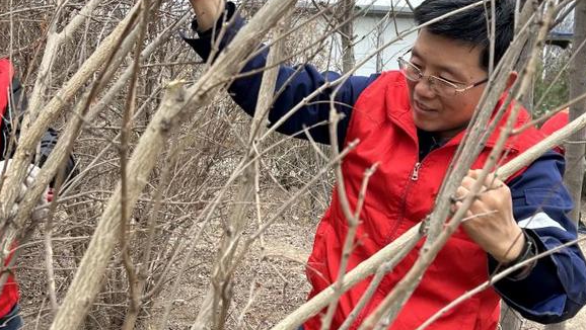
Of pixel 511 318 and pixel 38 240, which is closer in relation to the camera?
pixel 38 240

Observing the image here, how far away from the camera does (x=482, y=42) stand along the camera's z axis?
6.04 feet

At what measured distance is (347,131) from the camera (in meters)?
2.12

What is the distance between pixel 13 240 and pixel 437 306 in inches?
39.5

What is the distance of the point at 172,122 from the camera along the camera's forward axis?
3.63ft

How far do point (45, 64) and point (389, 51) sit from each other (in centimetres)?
1003

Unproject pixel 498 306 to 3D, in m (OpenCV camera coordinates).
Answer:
(0.52, 0.36, 2.04)

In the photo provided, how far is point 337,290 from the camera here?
96 cm

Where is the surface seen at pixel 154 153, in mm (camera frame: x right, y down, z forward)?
(-203, -17, 1149)

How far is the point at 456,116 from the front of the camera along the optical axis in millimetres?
1920

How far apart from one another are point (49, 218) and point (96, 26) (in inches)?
119

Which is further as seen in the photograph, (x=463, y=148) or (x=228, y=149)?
(x=228, y=149)

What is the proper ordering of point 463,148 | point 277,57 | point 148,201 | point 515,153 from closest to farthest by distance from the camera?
point 463,148
point 277,57
point 515,153
point 148,201

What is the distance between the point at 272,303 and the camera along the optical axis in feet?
19.9

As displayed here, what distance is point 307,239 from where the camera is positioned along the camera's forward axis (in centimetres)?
803

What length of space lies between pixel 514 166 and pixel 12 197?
3.02 ft

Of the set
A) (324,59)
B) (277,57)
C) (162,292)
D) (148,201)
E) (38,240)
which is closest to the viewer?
(277,57)

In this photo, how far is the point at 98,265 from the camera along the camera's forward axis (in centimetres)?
111

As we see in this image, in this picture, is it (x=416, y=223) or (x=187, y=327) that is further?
(x=187, y=327)

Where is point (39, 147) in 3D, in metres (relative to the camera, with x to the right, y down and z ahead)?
(-0.50, -0.04, 1.53)

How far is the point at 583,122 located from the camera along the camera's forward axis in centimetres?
148

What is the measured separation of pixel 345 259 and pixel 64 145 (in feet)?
2.24

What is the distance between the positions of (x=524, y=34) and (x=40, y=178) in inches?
33.7
